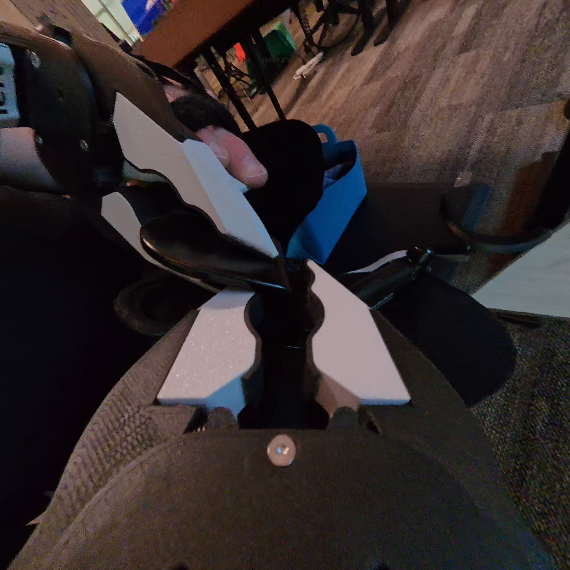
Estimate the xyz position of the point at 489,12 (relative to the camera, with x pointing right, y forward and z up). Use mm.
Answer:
(1056, 1234, 1407)

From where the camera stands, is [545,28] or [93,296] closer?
[93,296]

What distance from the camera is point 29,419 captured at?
18.9cm

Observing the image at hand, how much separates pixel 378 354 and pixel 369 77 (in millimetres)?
2065

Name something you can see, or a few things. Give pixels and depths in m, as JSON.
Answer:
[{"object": "blue open box", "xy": [333, 200], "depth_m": 0.809}]

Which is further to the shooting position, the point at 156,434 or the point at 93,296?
the point at 93,296

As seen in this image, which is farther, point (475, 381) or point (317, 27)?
point (317, 27)

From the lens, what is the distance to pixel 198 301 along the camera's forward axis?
136 millimetres

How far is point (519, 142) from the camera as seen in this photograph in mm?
805

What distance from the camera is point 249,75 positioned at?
256.0 centimetres

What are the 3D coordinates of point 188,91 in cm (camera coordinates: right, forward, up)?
(-6.0, 14.8, 12.0)

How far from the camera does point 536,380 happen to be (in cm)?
51.9

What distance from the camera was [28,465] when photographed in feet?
0.633

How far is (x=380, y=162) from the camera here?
1.097 m

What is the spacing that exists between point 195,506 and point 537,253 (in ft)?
1.523

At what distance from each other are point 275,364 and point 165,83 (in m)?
0.219

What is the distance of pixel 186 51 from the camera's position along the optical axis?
0.256 meters
